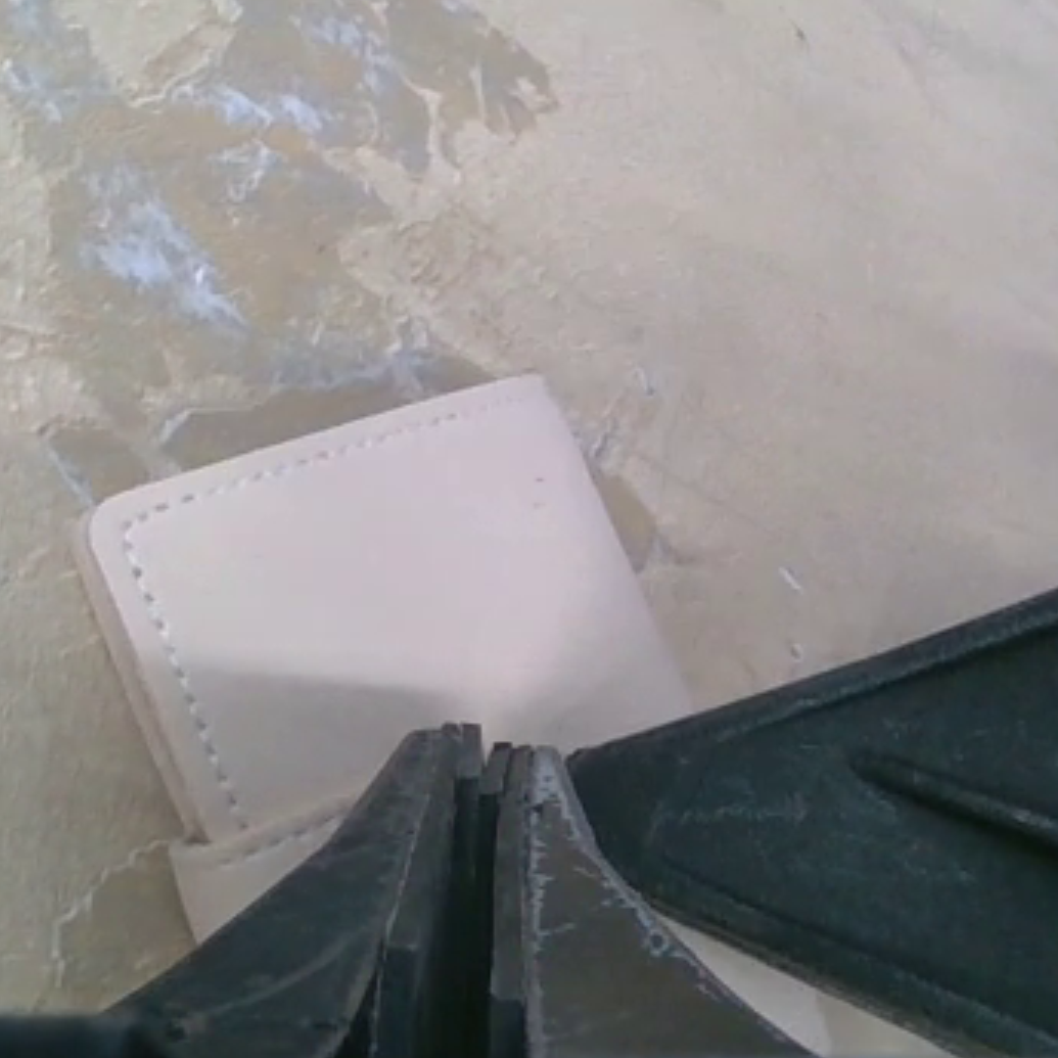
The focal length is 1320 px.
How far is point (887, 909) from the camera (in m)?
0.14
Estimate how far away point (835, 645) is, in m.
0.24
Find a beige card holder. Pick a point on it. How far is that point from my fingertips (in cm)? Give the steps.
Where the fingertips would meet: pixel (482, 774), depth: about 14.8 cm
Beige card holder: pixel (351, 578), depth: about 15.1 cm
Forward = object depth - fingertip depth = 15.1 - 14.8 = 0.3 cm
Right of the fingertips: about -1.5 cm
Down from the fingertips: about -2.2 cm
Straight-line distance = sqrt(forward^2 + right^2 + down^2) = sqrt(0.3^2 + (-1.5)^2 + (-2.2)^2) = 2.7 cm
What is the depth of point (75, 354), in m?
0.17
